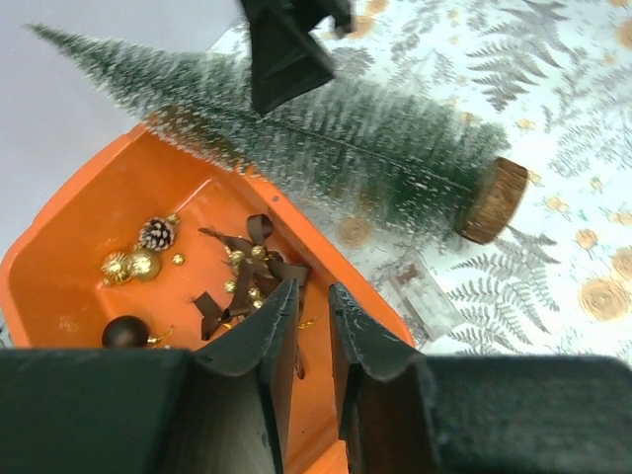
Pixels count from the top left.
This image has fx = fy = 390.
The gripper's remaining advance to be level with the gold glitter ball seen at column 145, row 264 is 186 mm.
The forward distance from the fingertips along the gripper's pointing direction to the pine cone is 210 mm.
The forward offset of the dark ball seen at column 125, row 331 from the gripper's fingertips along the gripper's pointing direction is 108 mm.
